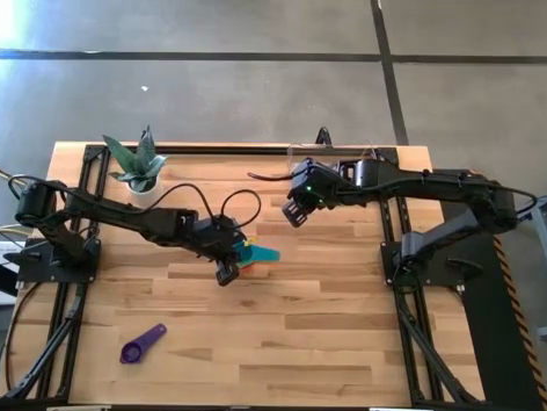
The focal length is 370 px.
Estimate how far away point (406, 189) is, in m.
0.666
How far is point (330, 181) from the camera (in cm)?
71.1
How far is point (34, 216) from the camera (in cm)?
67.8
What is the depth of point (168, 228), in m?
0.759
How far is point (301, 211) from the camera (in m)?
0.818
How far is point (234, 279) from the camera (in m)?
0.845
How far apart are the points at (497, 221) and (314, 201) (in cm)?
33.5
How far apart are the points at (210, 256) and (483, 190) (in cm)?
55.7
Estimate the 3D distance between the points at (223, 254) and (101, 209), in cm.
31.0
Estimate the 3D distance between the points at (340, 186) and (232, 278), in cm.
31.7
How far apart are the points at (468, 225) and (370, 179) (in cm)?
24.7
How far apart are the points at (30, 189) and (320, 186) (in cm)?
54.7
